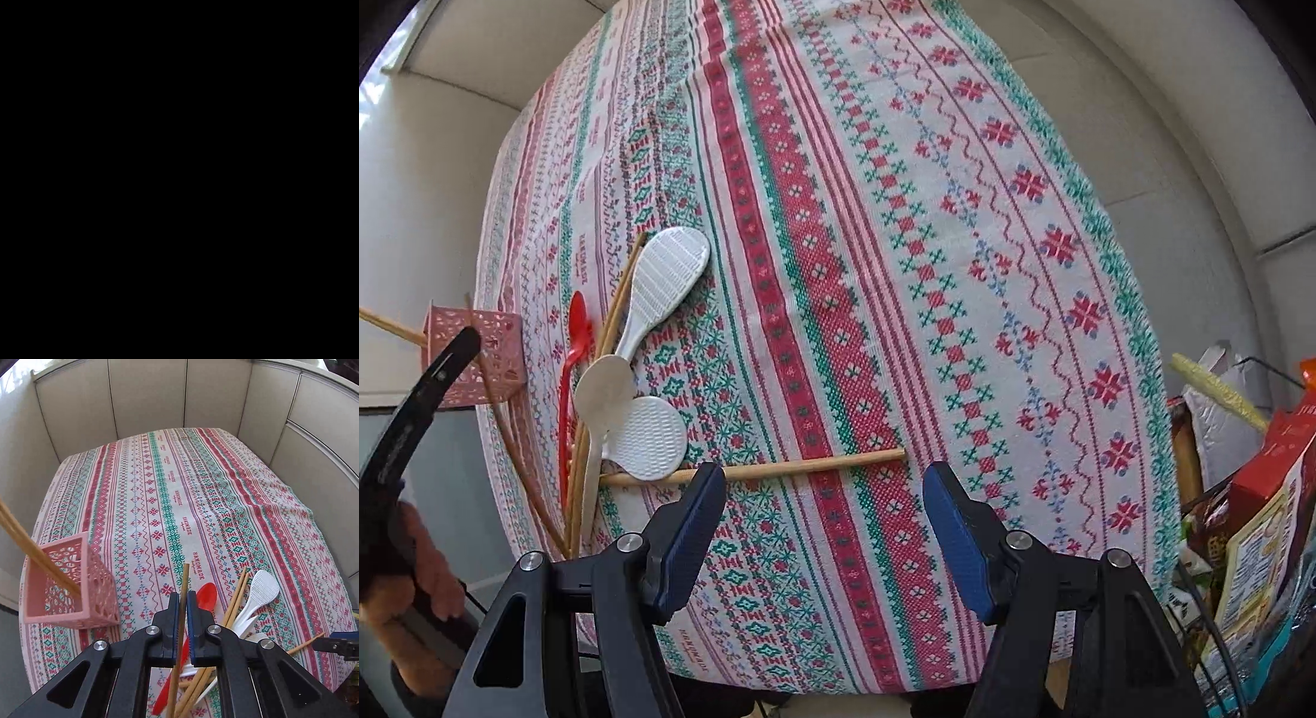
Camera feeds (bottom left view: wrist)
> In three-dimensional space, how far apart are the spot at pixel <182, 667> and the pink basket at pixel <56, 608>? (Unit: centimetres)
About 16.5 cm.
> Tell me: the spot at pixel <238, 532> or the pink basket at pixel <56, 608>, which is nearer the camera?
The closer one is the pink basket at pixel <56, 608>.
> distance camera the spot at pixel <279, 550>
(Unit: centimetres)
Roughly 25.3 cm from the viewpoint.
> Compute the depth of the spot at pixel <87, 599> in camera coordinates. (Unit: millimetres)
Looks like 108 mm.
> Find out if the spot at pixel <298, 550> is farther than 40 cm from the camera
No.
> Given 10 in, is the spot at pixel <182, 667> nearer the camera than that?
Yes.
